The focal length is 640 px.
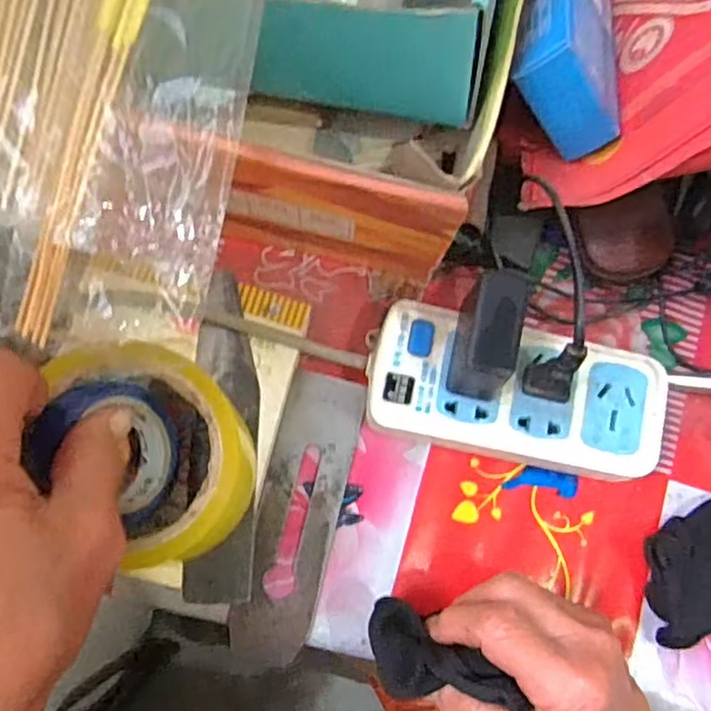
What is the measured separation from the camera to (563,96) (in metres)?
0.337

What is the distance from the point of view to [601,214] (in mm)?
385

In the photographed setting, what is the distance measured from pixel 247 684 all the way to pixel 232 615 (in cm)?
81.8

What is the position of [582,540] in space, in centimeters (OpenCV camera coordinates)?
(13.7, 11.2, 36.0)

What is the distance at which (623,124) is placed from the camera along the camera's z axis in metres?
0.352

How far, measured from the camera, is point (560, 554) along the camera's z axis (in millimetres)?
357

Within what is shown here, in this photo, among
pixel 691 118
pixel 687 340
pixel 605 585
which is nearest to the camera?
pixel 691 118

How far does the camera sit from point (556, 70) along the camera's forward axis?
0.329 metres

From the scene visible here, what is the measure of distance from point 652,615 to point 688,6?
32.5 centimetres

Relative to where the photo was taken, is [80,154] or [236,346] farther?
[236,346]

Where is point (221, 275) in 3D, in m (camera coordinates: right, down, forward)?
(-0.071, -0.038, 0.370)

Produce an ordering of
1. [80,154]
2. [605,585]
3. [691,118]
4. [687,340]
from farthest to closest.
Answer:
[687,340], [605,585], [691,118], [80,154]

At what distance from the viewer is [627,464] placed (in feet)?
1.125

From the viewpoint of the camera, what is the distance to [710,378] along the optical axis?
385 millimetres

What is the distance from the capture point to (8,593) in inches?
7.91

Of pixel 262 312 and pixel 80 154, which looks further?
pixel 262 312

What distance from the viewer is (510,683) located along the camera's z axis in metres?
0.274

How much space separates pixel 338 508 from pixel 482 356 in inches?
4.73

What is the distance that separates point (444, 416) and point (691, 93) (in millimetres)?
192

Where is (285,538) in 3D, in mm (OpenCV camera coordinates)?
(-39, 106, 353)

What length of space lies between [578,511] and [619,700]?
0.118m

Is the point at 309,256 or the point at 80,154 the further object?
the point at 309,256

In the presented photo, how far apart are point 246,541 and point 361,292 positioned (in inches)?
6.34
